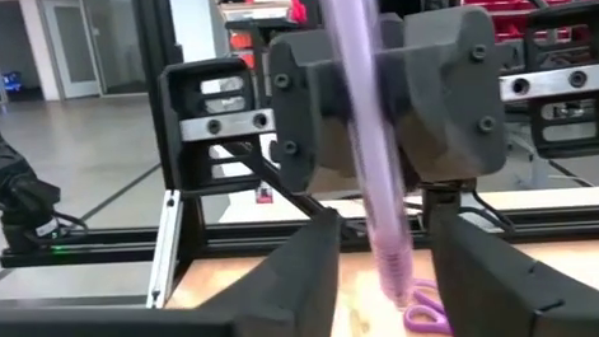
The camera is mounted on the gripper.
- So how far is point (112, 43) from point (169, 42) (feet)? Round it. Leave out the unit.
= 18
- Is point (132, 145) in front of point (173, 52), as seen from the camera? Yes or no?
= no
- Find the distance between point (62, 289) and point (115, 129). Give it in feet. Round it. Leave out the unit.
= 10
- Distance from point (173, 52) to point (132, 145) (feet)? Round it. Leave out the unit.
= 13
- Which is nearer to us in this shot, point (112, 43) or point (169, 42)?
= point (169, 42)
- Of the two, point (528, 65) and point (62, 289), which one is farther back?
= point (62, 289)
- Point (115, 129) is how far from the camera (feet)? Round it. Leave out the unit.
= 16
